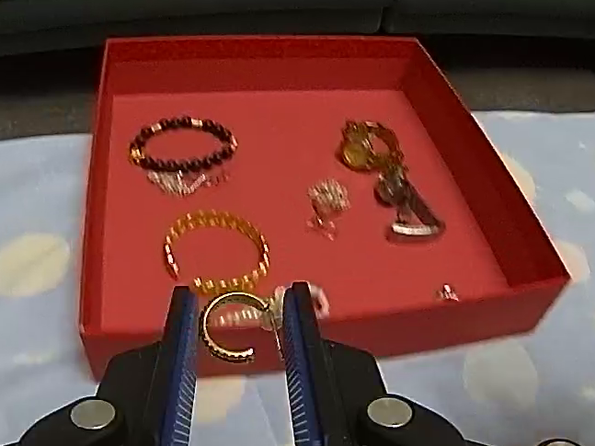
Is the jewelry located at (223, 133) small enough across to fit between gripper fingers set to 20cm? Answer yes or no. -> yes
what's the camera-frame offset from the red tray located at (284, 92) to the jewelry located at (223, 133) (left/right, up/down, forward/back)? (Unit: cm) Count left and down and forward as positive. -> 4.6, 3.5, -4.7
